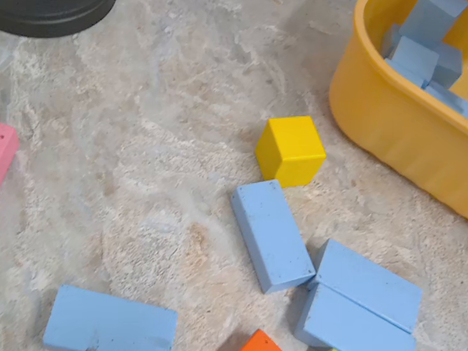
Q: Measure the width of the yellow cube from the image.
A: 40 millimetres
Q: What is the distance between the blue block at 99,326 and the yellow cube at 290,151, measured point to point?
A: 136 millimetres
Q: I want the one farther from the camera, the blue block at 99,326 or the yellow cube.
A: The yellow cube
